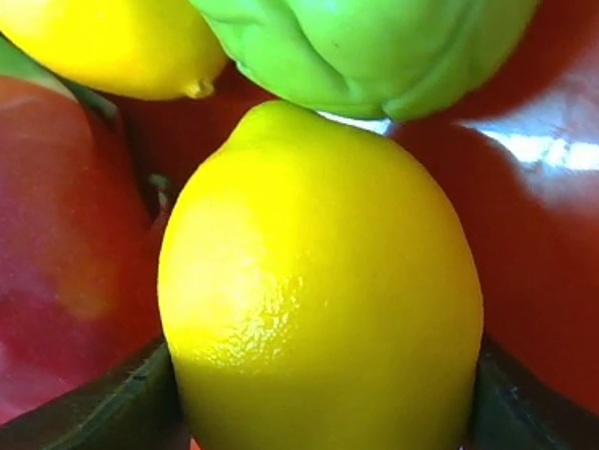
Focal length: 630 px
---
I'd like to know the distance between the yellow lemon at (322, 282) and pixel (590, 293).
6.5 cm
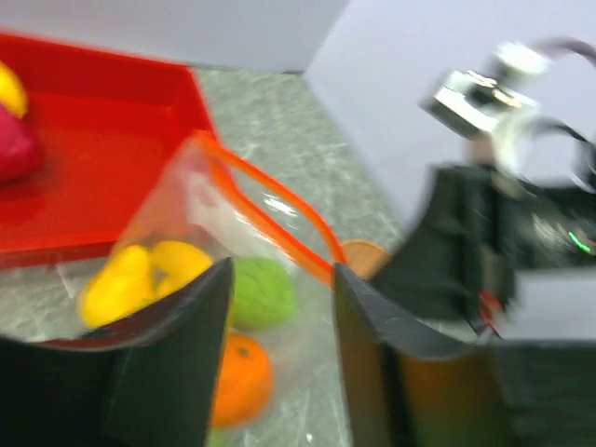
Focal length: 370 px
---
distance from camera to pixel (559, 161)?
58.5 cm
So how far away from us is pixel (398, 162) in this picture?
78.7 cm
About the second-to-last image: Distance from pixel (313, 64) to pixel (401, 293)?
4.0 cm
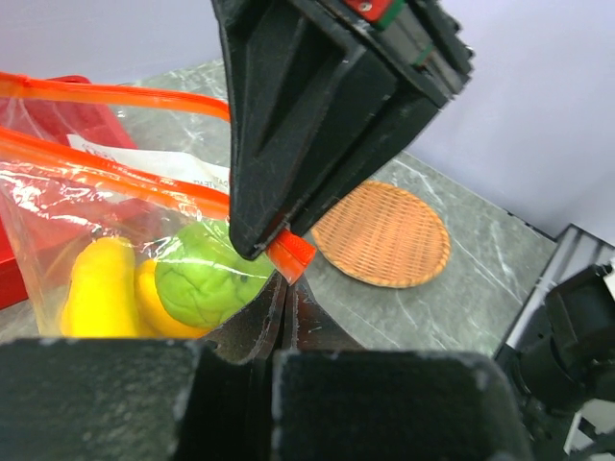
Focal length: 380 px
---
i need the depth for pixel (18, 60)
55.2 cm
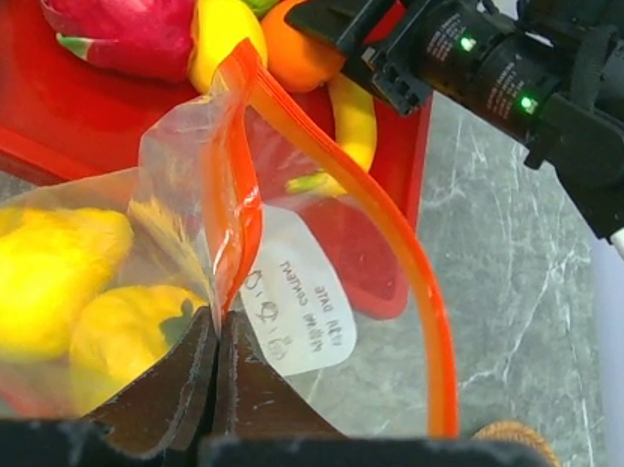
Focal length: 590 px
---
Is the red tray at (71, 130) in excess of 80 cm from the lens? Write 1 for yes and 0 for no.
0
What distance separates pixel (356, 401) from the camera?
49.5 cm
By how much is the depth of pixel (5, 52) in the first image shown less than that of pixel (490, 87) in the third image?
38.6 cm
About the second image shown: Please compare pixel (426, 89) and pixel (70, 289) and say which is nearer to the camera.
pixel (70, 289)
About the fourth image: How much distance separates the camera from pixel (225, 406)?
8.5 cm
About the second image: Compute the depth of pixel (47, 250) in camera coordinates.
33.8 cm
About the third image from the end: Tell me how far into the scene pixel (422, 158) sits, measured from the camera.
74.7 cm
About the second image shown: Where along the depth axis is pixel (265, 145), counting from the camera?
68.3 cm
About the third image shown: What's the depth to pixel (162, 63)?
71.2 cm
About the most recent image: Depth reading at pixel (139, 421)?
7.6 cm
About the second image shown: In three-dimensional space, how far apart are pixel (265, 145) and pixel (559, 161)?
49.5 cm
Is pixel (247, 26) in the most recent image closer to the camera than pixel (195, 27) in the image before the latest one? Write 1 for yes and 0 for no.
1
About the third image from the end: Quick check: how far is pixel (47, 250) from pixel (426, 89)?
67.2 cm
